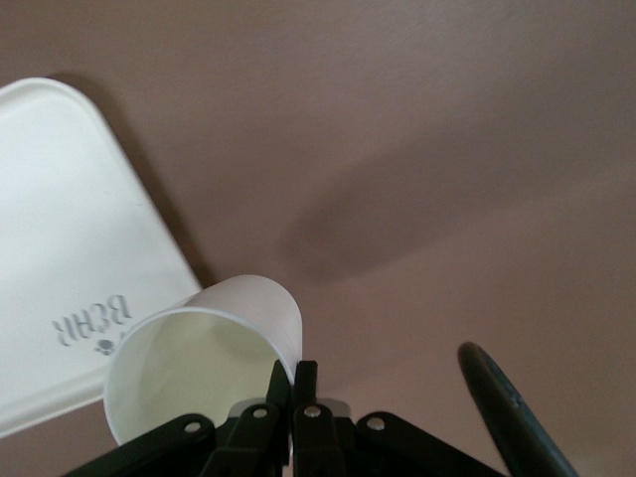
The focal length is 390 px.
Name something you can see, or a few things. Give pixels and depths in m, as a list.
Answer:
- tray [70, 289]: 0.282 m
- cup [200, 362]: 0.203 m

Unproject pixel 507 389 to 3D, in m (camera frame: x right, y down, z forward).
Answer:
(0.051, 0.041, 0.105)

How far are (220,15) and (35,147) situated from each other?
0.146m

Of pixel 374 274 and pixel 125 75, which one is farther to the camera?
pixel 374 274

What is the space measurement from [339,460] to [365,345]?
0.231 m

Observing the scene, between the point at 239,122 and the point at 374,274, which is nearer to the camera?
the point at 239,122

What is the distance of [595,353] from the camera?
0.330 meters

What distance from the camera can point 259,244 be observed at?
280 millimetres

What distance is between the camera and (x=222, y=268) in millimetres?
285

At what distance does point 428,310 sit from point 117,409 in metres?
0.229

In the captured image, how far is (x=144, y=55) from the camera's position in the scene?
23.3cm

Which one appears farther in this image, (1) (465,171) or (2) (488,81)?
(1) (465,171)

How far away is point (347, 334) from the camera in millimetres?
310

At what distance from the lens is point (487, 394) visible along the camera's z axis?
0.106 m

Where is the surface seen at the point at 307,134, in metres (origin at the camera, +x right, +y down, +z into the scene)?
(-0.008, -0.070, 0.255)

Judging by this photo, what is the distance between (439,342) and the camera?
12.48 inches

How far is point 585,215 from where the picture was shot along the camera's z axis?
0.933ft

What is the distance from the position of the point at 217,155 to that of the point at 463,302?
0.217 m
